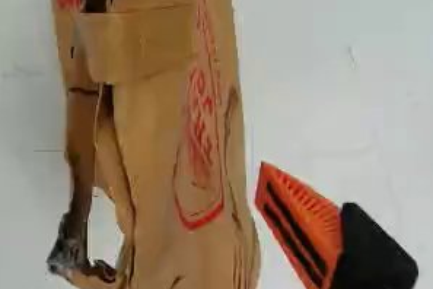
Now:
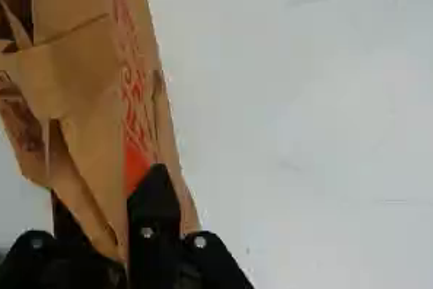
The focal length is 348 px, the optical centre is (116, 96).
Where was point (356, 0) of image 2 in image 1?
[391, 163]
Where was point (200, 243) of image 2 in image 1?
on the gripper
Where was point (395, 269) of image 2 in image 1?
out of view
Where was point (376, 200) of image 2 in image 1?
out of view
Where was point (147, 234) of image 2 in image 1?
on the gripper
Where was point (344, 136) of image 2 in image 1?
out of view
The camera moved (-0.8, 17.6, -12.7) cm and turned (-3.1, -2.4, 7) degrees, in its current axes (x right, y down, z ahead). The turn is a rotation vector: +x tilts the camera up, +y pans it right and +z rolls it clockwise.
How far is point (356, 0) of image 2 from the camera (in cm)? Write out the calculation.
Match in image 1: (391, 163)
Lens distortion: small
Corrected for the turn = (391, 163) rotated by (3.1, 2.4, -7) degrees = (419, 110)
Disparity in y = 110 - 0 = 110 px
Pixels from centre = 110 - 96 = 14 px
Depth = (focal length * move down - pixels from centre * move ahead) / disparity = (348 * 17.6 - 14 * (-12.7)) / 110 = (6124.8 - (-177.8)) / 110 = 6302.6 / 110 = 57.3 cm
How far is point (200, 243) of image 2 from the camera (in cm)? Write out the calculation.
Match in image 1: it moves with the camera, so can't triangulate
Depth by eye: about 12.2 cm
